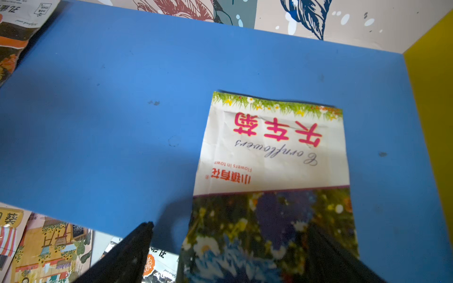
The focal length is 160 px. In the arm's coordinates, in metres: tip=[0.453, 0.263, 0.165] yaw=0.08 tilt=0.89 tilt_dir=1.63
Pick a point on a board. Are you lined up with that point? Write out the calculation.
Board: pixel (123, 122)
Going straight down, the gripper lands at: (228, 230)
Gap right in the image ≈ -0.086 m
Gap up in the image ≈ 0.072 m
Image right, in the arm's axes = (cos(yaw), sin(yaw)) = (cos(0.08), sin(0.08)) = (0.997, 0.080)
Image up, in the arm's axes = (-sin(yaw), cos(yaw)) = (-0.080, 0.997)
Move = gap right * image right + gap up * image up = -0.086 * (0.997, 0.080) + 0.072 * (-0.080, 0.997) = (-0.092, 0.065) m
Goal = tip + move = (0.453, 0.263) + (-0.092, 0.065) = (0.361, 0.328) m
Distance to move = sqrt((-0.092)^2 + 0.065^2) = 0.113 m
Lined up (within 0.02 m)? 0.113 >= 0.02, so no
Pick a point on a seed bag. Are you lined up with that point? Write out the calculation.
Seed bag: pixel (272, 156)
Going straight down, the gripper lands at: (228, 230)
Gap right in the image ≈ 0.032 m
Gap up in the image ≈ 0.044 m
Image right, in the arm's axes = (cos(yaw), sin(yaw)) = (cos(0.08), sin(0.08)) = (0.997, 0.080)
Image up, in the arm's axes = (-sin(yaw), cos(yaw)) = (-0.080, 0.997)
Move = gap right * image right + gap up * image up = 0.032 * (0.997, 0.080) + 0.044 * (-0.080, 0.997) = (0.028, 0.046) m
Goal = tip + move = (0.453, 0.263) + (0.028, 0.046) = (0.481, 0.309) m
Distance to move = sqrt(0.028^2 + 0.046^2) = 0.054 m
Lined up (within 0.02 m)? 0.054 >= 0.02, so no
